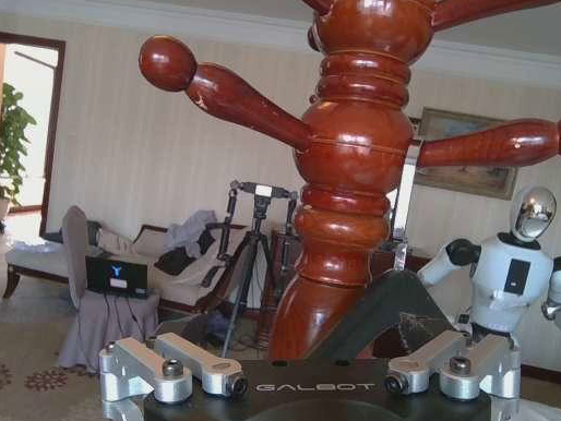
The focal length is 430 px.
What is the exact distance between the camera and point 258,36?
3.600 metres

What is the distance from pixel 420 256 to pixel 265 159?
1.478 meters

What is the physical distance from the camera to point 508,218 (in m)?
3.409

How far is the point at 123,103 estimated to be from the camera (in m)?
3.794

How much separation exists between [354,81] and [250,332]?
3.342 metres

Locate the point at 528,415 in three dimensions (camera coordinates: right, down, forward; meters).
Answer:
(0.889, 0.733, 1.506)

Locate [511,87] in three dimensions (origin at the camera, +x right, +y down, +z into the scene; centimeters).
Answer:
(180.2, -95.8, 337.1)

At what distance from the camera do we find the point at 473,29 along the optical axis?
119.55 inches

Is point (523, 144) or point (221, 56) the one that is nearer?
point (523, 144)

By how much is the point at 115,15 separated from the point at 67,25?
18.17 inches

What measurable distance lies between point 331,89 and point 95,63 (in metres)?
4.071

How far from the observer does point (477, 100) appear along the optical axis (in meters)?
3.410

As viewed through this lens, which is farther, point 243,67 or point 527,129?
point 243,67

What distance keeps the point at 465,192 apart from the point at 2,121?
488.4 cm

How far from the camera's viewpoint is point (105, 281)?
2.507 metres

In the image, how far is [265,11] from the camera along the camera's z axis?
3.400 metres

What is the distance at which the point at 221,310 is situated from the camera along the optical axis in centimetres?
356.3

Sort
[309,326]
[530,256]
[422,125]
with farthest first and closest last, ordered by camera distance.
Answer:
[422,125] → [530,256] → [309,326]

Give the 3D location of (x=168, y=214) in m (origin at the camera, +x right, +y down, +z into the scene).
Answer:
(-0.988, 0.037, 3.797)

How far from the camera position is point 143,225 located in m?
3.829

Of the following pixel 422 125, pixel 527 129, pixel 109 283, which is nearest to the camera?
pixel 527 129

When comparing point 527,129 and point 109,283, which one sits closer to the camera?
point 527,129

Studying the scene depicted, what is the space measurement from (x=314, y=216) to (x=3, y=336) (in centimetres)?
305.2
